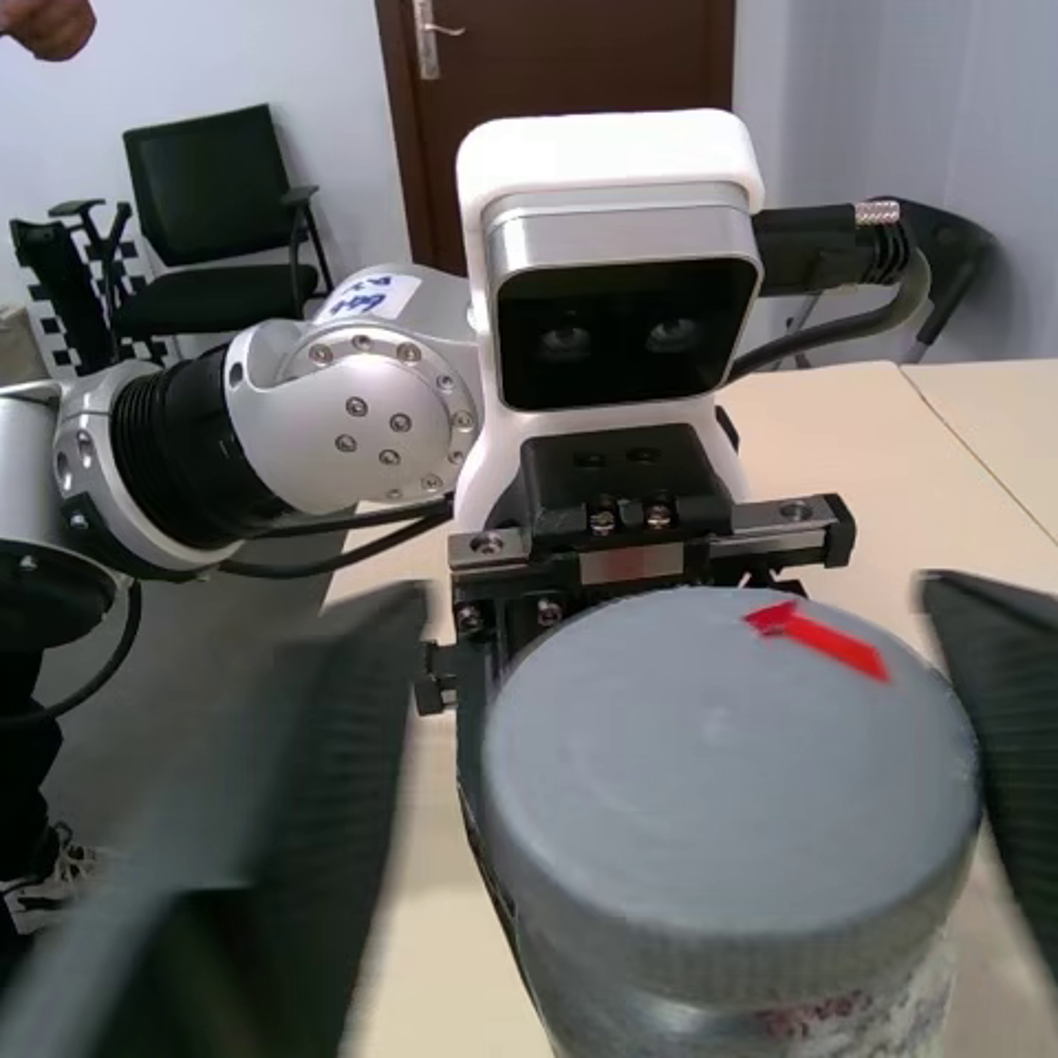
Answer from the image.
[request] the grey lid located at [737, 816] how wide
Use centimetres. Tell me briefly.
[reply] Approximately 4.3cm.
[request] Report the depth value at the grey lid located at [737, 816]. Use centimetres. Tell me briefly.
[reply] 7.3cm, roughly.
